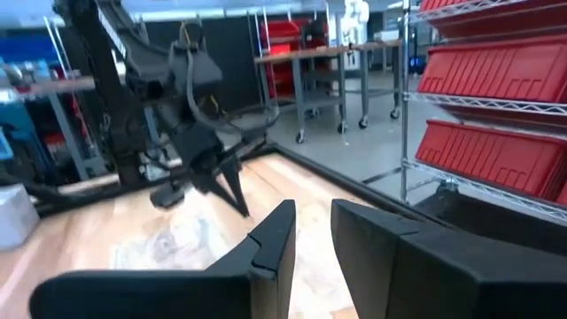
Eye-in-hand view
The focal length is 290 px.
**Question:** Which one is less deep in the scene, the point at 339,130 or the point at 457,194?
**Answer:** The point at 457,194

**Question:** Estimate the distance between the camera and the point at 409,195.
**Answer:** 64 in

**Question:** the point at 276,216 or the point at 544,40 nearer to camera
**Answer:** The point at 276,216

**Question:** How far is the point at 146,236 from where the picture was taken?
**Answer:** 19 in

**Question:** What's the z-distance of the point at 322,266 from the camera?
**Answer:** 14 in

